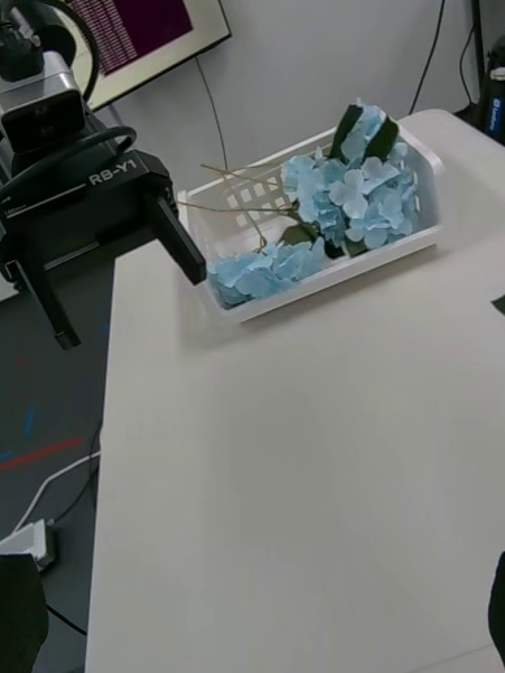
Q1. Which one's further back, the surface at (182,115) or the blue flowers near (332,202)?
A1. the surface at (182,115)

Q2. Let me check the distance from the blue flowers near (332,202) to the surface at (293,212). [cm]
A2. approx. 9.9 centimeters

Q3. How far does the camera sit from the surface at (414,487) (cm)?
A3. approx. 49.2 centimeters

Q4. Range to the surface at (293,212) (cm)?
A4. approx. 82.0 centimeters

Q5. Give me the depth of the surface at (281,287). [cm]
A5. approx. 71.1 centimeters

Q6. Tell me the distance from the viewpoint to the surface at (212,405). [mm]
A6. approx. 666 millimeters

